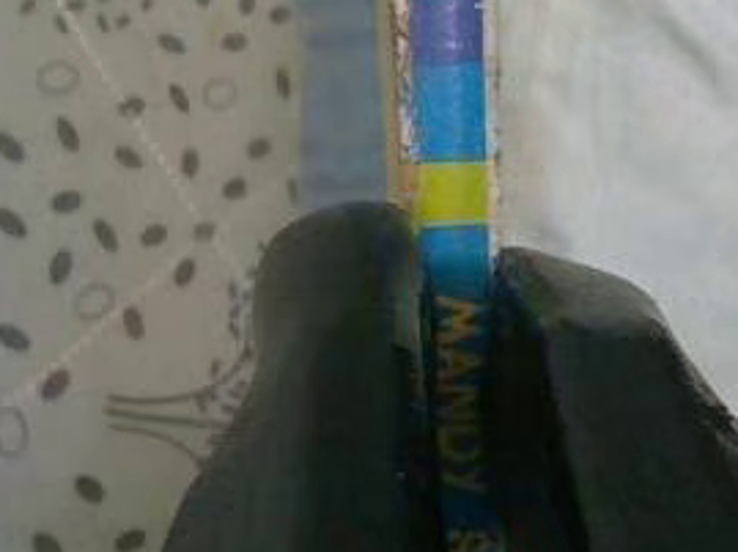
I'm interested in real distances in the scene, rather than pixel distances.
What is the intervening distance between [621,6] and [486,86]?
0.187 meters

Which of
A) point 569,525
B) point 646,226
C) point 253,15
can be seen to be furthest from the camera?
point 253,15

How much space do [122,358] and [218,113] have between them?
0.242ft

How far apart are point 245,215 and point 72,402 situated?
0.236ft

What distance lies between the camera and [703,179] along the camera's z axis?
0.263m

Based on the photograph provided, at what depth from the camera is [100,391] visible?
27.1 cm

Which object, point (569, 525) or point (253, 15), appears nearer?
point (569, 525)

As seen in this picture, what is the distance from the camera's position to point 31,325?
0.855ft

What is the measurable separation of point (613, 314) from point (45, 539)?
0.208 metres

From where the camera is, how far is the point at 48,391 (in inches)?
10.33

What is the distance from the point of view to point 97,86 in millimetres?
280

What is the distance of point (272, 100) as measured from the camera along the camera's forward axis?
1.047 feet

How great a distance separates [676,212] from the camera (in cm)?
26.4

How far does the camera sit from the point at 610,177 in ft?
0.877

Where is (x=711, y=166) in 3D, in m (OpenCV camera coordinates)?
(0.082, -0.026, 0.263)

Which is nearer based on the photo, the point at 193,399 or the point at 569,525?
the point at 569,525

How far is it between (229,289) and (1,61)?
83 millimetres

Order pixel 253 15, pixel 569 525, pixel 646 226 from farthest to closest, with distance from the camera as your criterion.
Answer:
pixel 253 15, pixel 646 226, pixel 569 525

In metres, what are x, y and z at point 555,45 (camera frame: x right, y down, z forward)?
(0.047, -0.058, 0.276)

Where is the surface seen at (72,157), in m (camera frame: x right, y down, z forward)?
(-0.072, -0.029, 0.272)

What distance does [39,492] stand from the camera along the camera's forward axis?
258mm

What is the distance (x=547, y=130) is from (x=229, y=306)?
9.6 centimetres
